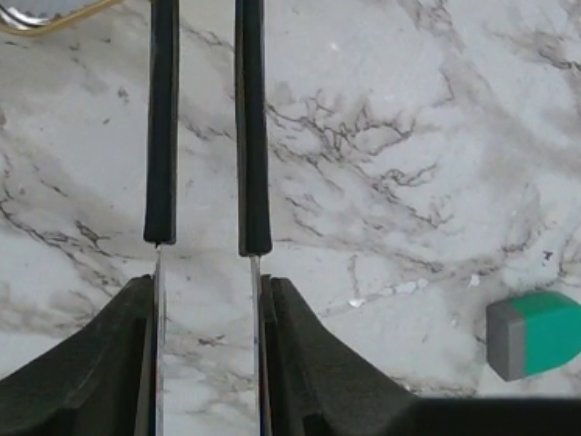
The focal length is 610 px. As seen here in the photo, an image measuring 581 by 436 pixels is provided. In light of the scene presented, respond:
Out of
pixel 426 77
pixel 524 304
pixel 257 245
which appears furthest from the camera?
pixel 524 304

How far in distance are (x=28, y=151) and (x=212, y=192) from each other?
3.45 inches

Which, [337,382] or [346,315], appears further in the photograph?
[346,315]

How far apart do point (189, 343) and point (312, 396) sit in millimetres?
257

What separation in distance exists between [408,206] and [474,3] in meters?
0.105

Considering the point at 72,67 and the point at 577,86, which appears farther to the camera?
the point at 577,86

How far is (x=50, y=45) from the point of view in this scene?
256 mm

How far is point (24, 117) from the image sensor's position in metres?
0.263

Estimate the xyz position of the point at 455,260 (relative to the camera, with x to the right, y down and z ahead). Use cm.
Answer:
(9.2, 2.4, 35.0)

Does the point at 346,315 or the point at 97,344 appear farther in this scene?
the point at 346,315

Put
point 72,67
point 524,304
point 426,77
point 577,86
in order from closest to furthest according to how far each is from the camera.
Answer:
point 72,67
point 426,77
point 577,86
point 524,304

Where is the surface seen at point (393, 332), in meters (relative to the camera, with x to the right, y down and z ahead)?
(0.058, 0.065, 0.356)

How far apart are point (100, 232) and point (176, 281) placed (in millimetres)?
46

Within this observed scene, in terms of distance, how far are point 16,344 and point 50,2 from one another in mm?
169

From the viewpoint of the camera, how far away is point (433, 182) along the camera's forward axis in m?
0.329

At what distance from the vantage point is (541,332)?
356 mm

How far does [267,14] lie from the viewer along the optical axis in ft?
0.907

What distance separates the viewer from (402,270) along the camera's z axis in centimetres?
34.3

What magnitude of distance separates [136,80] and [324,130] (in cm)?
9.4

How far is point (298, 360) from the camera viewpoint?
92 mm

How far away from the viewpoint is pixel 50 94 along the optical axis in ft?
0.861

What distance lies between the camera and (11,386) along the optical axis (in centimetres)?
7.9

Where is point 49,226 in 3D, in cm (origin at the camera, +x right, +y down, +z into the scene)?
(-11.5, 0.4, 28.2)
